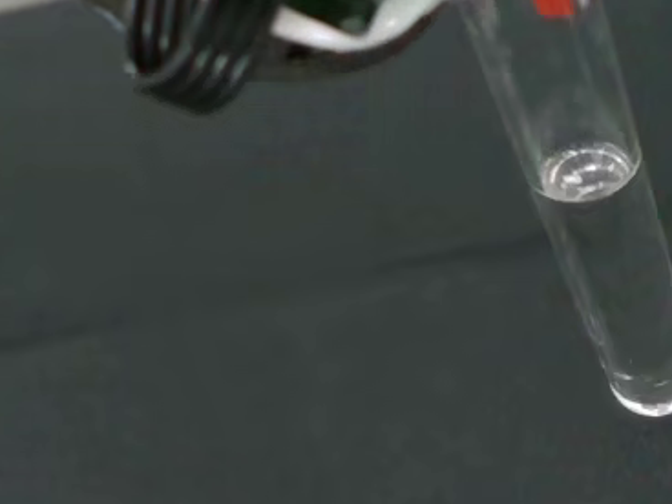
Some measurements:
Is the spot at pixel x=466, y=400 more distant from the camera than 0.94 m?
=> No
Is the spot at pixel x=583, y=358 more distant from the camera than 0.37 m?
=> Yes
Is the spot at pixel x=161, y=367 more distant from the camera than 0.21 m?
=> Yes
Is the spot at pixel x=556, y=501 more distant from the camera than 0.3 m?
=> Yes
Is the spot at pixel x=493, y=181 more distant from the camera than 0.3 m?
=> Yes
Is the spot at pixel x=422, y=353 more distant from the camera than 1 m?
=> No
